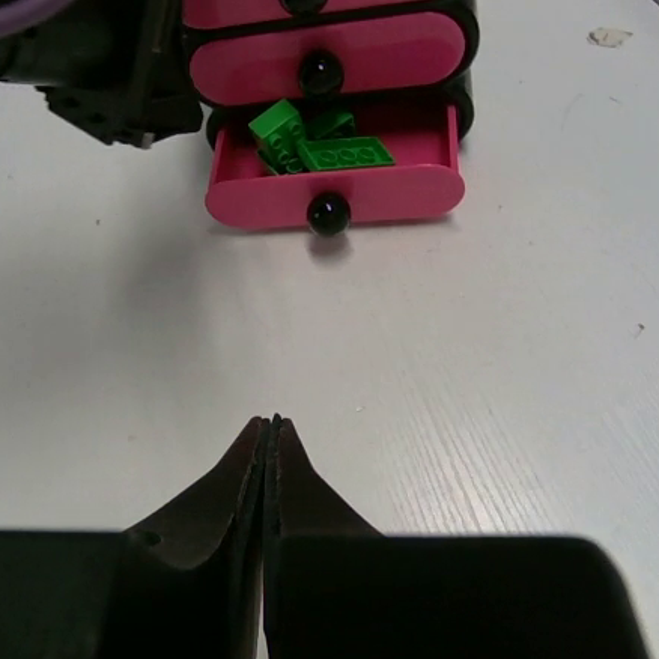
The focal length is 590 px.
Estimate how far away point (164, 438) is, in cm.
38.8
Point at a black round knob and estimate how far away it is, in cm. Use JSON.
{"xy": [328, 214], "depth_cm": 39.1}
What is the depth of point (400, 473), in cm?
34.8
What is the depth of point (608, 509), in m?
0.32
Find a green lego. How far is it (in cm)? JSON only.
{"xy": [345, 154], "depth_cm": 41.8}
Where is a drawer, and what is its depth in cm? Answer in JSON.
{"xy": [422, 188], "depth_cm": 38.8}
